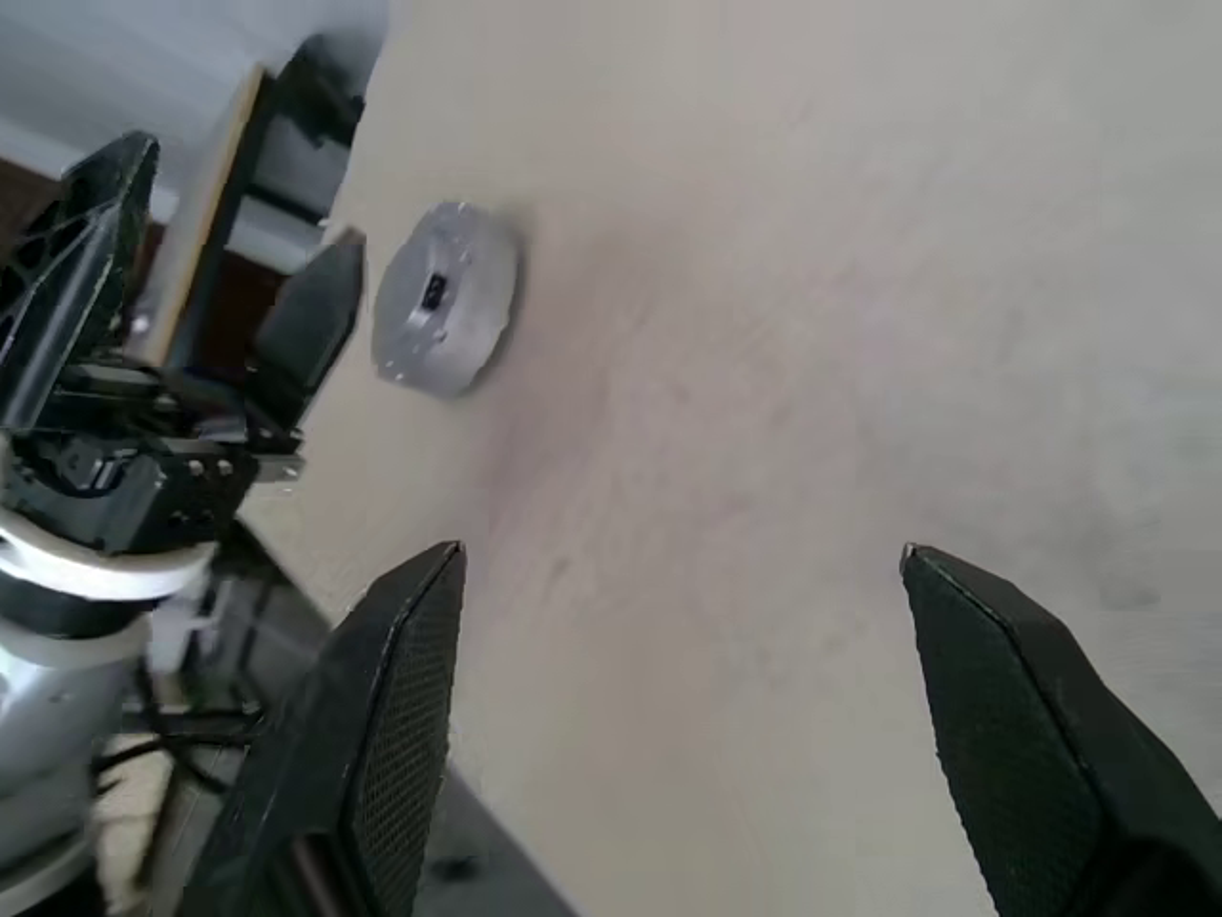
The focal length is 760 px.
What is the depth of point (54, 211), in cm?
18.5
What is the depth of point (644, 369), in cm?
27.8
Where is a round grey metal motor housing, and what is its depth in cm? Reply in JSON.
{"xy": [447, 298], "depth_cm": 34.5}
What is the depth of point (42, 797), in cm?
25.2
